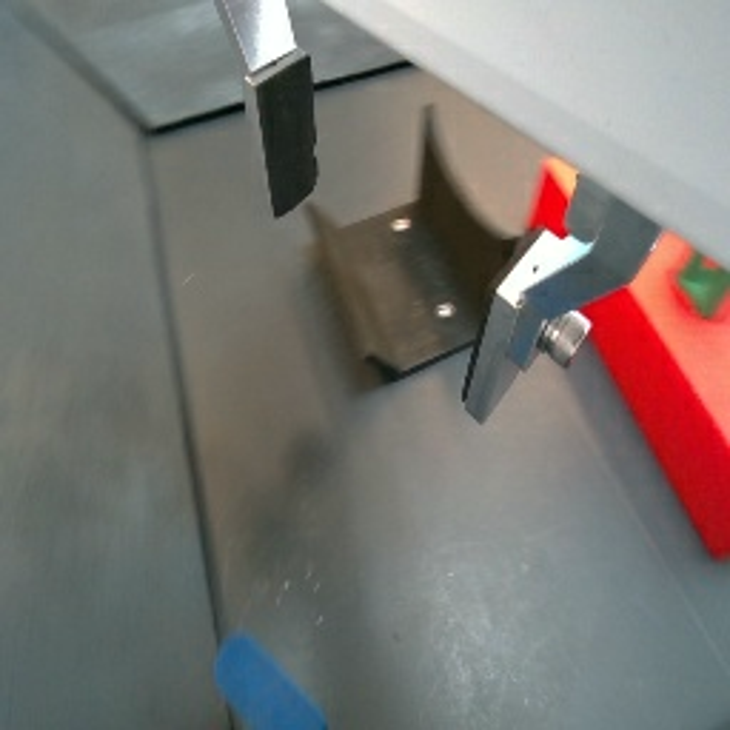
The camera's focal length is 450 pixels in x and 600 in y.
Looking through the camera, pixel 614,708 is about 228 millimeters away.
Looking through the camera, pixel 309,506 is about 277 millimeters away.
Looking through the camera, pixel 29,651 is about 179 millimeters away.
